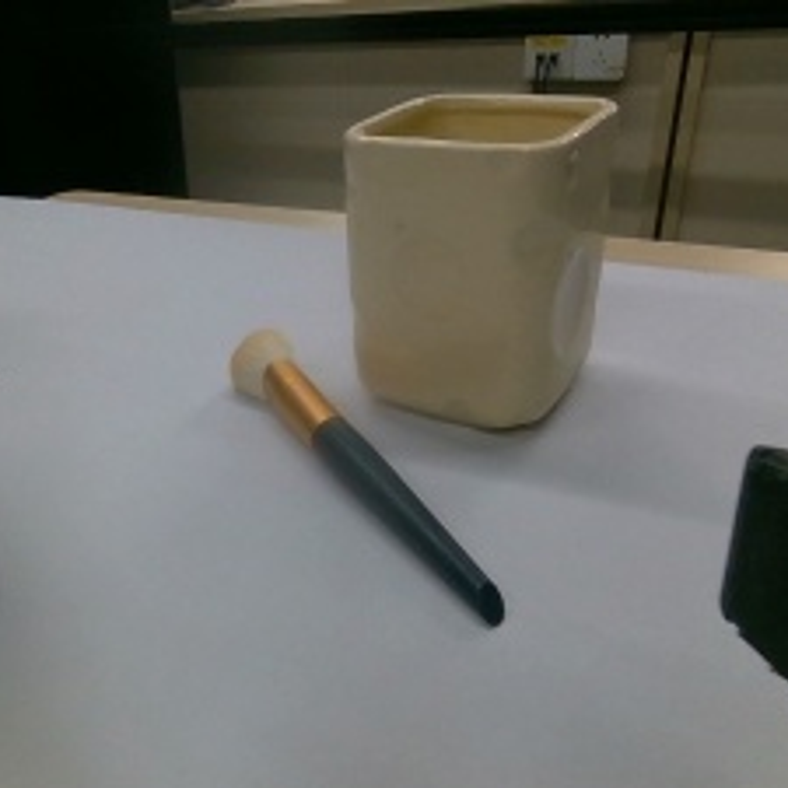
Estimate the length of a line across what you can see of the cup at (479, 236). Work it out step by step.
Physical size ≈ 13.3 cm
Endpoints: (479, 96), (479, 425)
Size in pixels = 425 - 96 = 329 px
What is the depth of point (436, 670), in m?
0.203
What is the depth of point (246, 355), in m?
0.324
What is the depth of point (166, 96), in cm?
136.4
